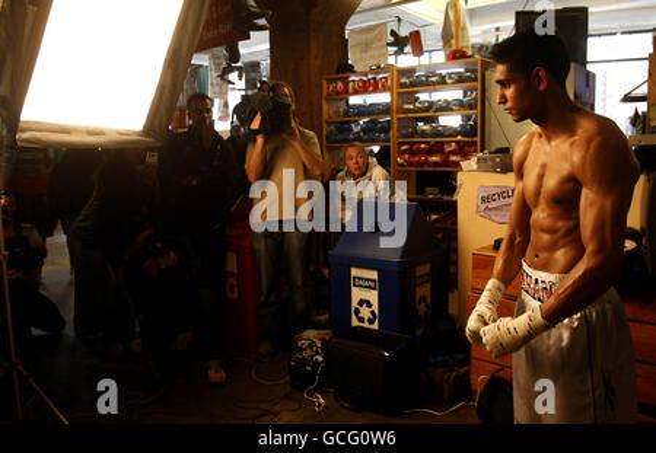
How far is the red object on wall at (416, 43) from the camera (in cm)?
664.8
